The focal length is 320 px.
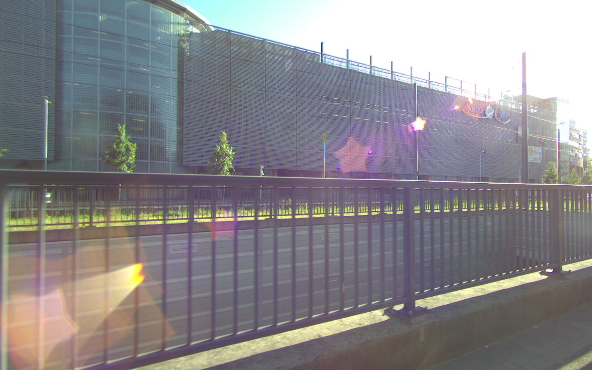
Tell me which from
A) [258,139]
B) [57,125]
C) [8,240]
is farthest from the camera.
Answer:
[258,139]

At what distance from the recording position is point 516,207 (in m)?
3.34

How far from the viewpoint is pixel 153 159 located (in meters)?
41.0

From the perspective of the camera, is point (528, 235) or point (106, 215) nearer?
point (528, 235)

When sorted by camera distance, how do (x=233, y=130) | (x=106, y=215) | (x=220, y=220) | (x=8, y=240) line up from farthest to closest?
1. (x=233, y=130)
2. (x=106, y=215)
3. (x=220, y=220)
4. (x=8, y=240)

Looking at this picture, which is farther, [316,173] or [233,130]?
[316,173]

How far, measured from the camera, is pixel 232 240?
32.4 feet

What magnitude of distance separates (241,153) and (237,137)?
2283 mm

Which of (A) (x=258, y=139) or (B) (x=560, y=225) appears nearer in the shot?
(B) (x=560, y=225)

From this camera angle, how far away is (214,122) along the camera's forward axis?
148 ft

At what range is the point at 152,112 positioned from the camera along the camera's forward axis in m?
41.0

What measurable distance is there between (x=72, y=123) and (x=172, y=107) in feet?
35.9

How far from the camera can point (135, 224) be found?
8.63 m

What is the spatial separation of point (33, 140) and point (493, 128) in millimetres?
87203

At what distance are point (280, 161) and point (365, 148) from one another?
17286 mm

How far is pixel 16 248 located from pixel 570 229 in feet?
33.8

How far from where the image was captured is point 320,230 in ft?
37.2

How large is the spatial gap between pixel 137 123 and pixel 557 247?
43148 mm

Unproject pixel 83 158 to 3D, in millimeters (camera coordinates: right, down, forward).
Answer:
(-24269, -2892, 37768)

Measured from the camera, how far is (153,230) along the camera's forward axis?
886 cm

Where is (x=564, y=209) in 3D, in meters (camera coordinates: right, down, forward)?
(3.33, 0.29, 3.92)

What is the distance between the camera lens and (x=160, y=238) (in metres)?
8.88

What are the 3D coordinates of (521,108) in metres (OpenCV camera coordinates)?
(13.47, -4.37, 18.95)
